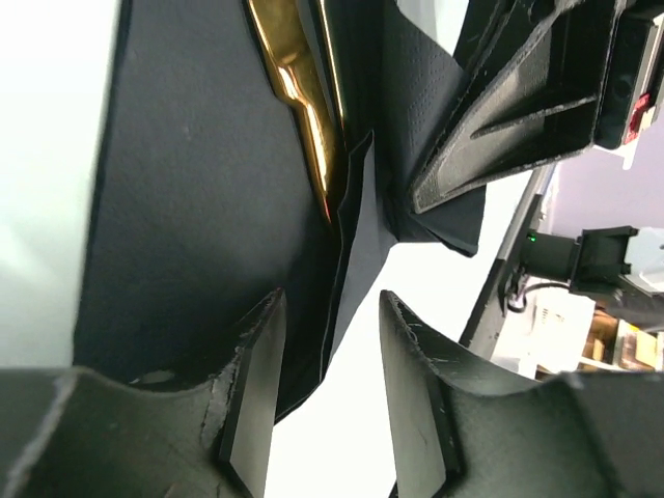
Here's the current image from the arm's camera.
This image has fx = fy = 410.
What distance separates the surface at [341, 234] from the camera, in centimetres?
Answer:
Estimated at 17.1 cm.
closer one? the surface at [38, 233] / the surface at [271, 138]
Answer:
It looks like the surface at [38, 233] is nearer.
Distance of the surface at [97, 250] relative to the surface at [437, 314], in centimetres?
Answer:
Close to 27.7 cm.
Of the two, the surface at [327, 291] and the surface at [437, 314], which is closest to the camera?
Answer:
The closer one is the surface at [327, 291].
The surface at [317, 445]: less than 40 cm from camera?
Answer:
Yes.
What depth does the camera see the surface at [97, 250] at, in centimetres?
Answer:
9.5 cm or so.
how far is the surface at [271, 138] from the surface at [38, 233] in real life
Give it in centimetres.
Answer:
roughly 7.3 cm
